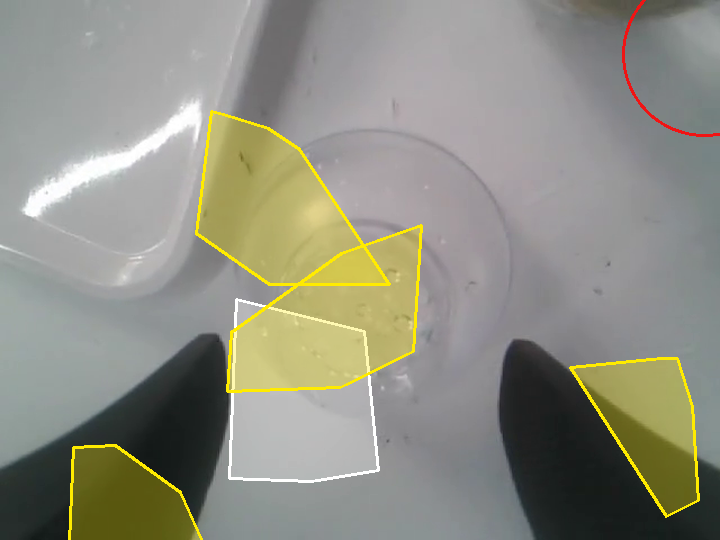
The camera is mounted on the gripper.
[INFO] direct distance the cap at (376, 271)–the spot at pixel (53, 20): 132 mm.
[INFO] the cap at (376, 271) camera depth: 180 mm.
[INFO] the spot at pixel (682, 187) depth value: 175 mm.
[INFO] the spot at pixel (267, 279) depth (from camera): 186 mm.
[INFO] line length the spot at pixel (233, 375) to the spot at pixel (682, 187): 161 mm.
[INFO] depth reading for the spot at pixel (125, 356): 199 mm.
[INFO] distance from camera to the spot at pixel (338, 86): 177 mm.
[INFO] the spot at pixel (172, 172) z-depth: 184 mm.
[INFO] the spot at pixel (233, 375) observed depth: 198 mm.
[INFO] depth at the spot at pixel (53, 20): 180 mm.
